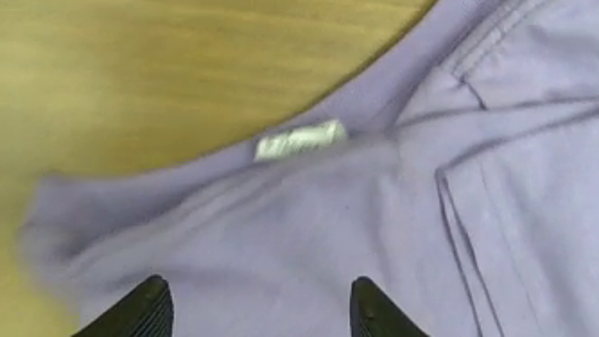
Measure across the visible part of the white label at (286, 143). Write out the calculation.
Actual size ≈ 3.1 cm
Endpoints: (255, 152), (343, 128)
Apparent size = √((343 − 255)² + (152 − 128)²) = 91 px
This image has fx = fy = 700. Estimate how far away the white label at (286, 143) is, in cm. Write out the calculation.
Distance from the camera = focal length × actual size ÷ apparent size = 700 × 3.1 ÷ 91 = 23.8 cm
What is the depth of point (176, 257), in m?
0.24
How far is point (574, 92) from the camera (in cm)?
25.4
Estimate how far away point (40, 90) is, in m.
0.22
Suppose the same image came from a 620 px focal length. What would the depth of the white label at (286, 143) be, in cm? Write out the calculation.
Distance from the camera = focal length × actual size ÷ apparent size = 620 × 3.1 ÷ 91 = 21.1 cm
